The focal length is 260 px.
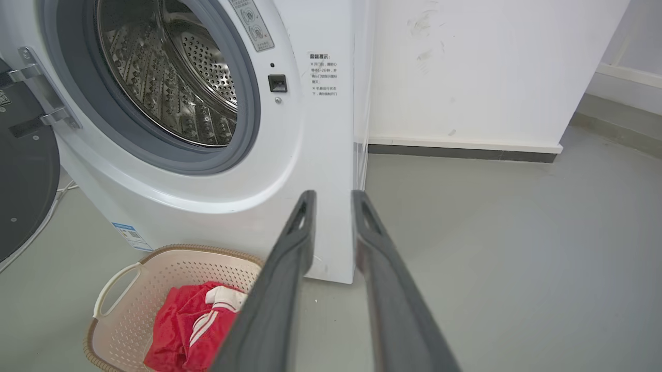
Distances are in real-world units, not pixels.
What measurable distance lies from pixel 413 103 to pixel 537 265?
59.1 centimetres

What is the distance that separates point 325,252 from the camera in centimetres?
51.8

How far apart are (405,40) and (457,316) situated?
0.76 metres

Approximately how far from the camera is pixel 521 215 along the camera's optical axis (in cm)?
73.4

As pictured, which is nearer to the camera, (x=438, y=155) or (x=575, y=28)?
(x=575, y=28)

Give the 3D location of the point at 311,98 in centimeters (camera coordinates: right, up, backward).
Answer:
(-2.1, 10.1, -30.7)

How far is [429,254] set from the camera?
26.01 inches

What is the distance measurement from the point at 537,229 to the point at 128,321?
1.01 m

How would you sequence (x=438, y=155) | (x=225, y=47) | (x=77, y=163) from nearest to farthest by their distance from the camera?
(x=225, y=47) < (x=77, y=163) < (x=438, y=155)

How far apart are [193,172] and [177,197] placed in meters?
0.10

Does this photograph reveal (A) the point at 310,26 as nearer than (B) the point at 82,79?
Yes

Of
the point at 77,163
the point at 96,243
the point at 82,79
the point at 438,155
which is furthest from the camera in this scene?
the point at 438,155

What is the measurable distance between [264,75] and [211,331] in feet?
1.44

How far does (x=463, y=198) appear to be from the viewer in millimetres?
805

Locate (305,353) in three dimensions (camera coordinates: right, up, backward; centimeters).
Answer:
(-4.7, -34.6, -50.6)

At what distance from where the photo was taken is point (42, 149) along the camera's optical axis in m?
0.41

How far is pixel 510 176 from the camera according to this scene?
2.834ft

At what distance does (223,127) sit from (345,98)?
0.55m

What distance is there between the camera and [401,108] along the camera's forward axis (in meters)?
0.90

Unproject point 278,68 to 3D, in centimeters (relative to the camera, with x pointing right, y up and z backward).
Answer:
(-6.2, 13.9, -31.3)

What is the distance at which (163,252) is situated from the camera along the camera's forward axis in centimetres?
53.8

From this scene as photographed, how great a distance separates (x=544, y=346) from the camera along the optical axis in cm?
47.5

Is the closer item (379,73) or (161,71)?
(161,71)
